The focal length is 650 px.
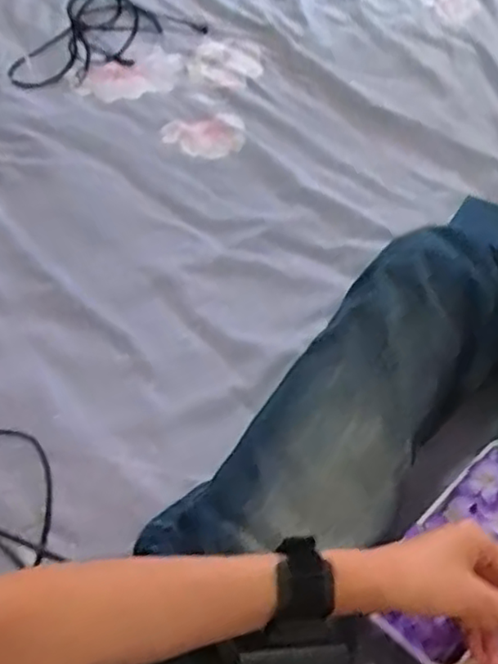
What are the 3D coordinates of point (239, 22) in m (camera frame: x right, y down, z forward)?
(-0.017, -0.530, 1.143)

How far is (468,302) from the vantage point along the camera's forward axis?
560 millimetres

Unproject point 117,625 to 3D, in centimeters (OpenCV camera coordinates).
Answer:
(-7.5, 16.8, 36.4)

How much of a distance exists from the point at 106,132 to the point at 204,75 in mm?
200

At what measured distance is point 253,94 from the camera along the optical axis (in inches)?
39.55

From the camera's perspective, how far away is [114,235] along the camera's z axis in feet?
2.616

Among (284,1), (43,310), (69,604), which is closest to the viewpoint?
(69,604)

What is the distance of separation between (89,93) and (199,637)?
85.4 centimetres

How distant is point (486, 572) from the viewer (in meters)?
0.434

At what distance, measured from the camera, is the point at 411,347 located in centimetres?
53.2

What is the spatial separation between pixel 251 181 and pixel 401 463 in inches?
18.61

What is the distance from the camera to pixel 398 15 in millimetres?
1165

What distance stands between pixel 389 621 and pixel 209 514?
0.526 ft

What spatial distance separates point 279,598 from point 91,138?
0.703 meters

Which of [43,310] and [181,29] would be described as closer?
[43,310]

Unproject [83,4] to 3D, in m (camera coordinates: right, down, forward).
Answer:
(-0.273, -0.541, 1.108)

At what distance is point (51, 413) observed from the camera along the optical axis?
0.661 m

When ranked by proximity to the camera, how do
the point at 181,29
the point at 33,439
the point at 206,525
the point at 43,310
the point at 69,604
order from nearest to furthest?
the point at 69,604 → the point at 206,525 → the point at 33,439 → the point at 43,310 → the point at 181,29

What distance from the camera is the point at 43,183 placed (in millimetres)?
864

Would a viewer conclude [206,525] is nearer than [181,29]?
Yes

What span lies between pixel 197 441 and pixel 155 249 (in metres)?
0.253

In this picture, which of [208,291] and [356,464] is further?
[208,291]

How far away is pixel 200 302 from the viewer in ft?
2.495
